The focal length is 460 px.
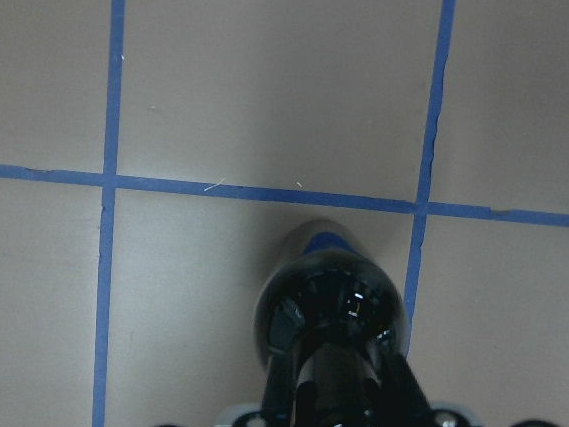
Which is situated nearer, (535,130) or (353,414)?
(353,414)

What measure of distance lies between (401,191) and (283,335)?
0.194m

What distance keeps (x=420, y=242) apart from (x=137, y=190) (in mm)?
224

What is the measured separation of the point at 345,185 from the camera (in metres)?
0.356

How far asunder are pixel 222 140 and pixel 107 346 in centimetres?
18.9

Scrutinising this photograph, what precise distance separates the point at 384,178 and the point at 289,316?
0.610ft

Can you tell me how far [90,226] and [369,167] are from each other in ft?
0.724

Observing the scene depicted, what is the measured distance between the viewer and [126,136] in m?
0.356

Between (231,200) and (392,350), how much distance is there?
200 millimetres

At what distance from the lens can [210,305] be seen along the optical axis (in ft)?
1.215

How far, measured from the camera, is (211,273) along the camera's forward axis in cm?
36.7

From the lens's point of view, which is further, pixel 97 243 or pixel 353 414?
pixel 97 243

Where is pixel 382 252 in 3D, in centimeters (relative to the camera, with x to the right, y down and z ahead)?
(7.7, 3.1, 36.2)

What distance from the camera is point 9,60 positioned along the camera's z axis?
35.1 cm

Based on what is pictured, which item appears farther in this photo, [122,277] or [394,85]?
[122,277]

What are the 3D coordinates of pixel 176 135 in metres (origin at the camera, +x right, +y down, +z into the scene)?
(-0.082, -0.059, 0.355)

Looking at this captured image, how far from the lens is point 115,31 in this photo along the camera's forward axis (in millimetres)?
346

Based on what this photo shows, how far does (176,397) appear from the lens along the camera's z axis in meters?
0.381

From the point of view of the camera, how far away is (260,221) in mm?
361

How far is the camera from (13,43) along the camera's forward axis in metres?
0.349

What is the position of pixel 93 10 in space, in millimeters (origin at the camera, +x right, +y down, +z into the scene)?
(-140, -149, 345)
